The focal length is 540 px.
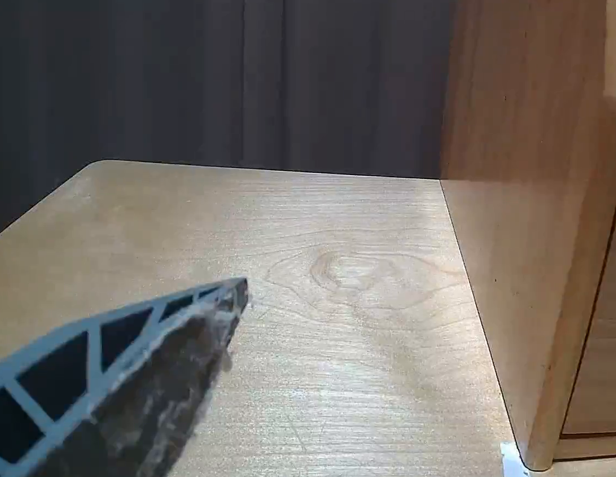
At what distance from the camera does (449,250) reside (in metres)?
0.422

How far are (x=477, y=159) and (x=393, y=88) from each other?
66.5cm

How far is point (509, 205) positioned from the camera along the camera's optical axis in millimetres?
279

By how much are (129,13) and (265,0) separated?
256 millimetres

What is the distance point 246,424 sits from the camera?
0.285 meters

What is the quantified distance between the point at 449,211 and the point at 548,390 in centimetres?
26.4

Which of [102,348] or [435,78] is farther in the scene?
[435,78]

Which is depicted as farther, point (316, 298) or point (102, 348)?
point (316, 298)

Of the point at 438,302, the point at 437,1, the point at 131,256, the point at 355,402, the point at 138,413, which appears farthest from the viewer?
the point at 437,1

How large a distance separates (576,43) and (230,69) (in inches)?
35.67

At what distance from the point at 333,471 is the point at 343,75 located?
839mm

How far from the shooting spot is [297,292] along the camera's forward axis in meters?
0.381

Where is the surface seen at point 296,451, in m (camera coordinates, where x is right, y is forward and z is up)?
(-0.007, 0.270, -0.101)

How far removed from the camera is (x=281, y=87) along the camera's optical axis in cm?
101.9

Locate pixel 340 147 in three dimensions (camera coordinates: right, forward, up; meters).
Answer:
(0.054, 1.054, 0.173)

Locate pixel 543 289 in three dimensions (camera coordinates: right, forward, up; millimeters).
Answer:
(100, 222, -25)

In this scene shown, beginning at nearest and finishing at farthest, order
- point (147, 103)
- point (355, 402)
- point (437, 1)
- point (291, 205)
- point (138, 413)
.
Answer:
point (138, 413), point (355, 402), point (291, 205), point (437, 1), point (147, 103)

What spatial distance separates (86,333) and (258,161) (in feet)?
3.365

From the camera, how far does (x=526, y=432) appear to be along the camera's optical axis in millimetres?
245

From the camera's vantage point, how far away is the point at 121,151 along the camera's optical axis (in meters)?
1.124

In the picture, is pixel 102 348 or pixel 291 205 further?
pixel 291 205

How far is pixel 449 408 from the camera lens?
28.5 centimetres

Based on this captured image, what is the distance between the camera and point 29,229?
17.79 inches
